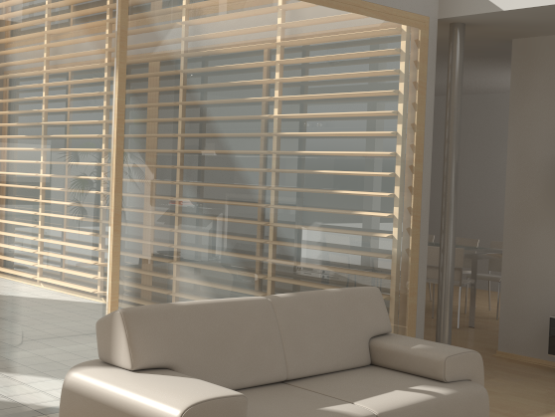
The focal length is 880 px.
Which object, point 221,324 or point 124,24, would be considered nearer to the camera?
point 221,324

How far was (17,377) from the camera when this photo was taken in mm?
4534

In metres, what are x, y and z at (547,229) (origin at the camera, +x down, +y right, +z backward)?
(0.17, 2.21, -7.18)

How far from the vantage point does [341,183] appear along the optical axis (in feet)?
19.8

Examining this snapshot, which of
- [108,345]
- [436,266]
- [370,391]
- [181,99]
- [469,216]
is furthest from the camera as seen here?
[469,216]

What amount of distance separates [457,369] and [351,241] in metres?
1.68

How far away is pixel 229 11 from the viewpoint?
529 cm

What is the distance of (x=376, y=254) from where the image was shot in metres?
6.32

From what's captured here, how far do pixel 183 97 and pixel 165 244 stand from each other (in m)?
0.85

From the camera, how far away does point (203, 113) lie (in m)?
5.20

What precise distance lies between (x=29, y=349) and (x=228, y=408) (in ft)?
4.79

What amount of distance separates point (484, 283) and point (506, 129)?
212cm

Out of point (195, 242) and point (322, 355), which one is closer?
point (322, 355)

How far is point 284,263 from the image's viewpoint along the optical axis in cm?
572

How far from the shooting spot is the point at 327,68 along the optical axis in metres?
5.88

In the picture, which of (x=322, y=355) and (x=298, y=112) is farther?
(x=298, y=112)

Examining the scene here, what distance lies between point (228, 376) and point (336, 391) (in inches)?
21.6

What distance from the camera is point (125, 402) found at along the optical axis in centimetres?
369

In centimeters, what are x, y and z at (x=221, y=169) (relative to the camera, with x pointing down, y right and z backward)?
(-23, -34, -532)

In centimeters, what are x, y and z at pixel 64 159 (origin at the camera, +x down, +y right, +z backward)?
(-26, -111, -464)

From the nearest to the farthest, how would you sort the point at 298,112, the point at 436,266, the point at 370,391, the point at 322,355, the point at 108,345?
the point at 108,345
the point at 370,391
the point at 322,355
the point at 298,112
the point at 436,266

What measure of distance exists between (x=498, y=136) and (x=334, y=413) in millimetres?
8671

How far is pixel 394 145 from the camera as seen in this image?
6385 millimetres
